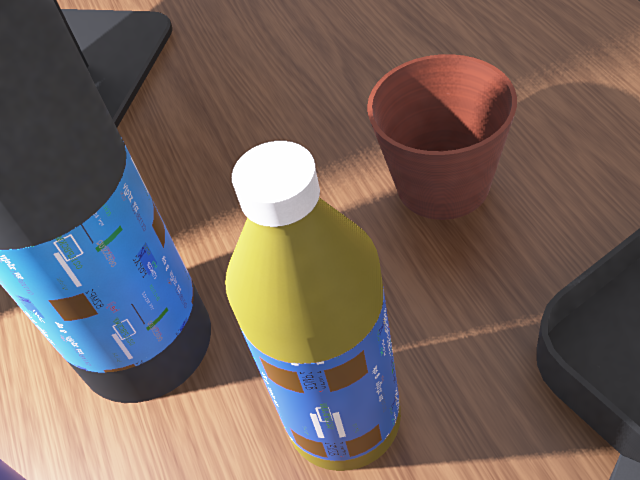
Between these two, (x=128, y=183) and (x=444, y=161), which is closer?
(x=128, y=183)

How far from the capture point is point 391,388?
0.371 m

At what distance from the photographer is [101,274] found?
1.166ft

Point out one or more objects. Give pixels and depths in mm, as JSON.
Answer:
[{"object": "bottle", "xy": [313, 311], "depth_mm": 286}]

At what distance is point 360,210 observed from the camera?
0.515m

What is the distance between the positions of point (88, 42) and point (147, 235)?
369mm

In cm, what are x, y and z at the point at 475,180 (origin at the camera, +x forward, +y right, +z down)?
(46.3, 9.8, -3.7)

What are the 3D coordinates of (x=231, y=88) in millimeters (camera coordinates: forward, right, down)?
(618, -74, -127)

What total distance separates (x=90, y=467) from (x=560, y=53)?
456 millimetres

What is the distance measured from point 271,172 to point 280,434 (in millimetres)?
207

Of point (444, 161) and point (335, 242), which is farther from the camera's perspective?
point (444, 161)

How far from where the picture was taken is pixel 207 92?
619mm

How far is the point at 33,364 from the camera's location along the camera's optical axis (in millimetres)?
475

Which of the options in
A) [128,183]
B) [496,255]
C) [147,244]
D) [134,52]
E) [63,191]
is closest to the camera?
[63,191]

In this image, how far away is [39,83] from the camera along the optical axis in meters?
0.282

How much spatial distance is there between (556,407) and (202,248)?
25.4cm

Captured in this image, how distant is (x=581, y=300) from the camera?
0.436m

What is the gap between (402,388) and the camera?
0.427 meters
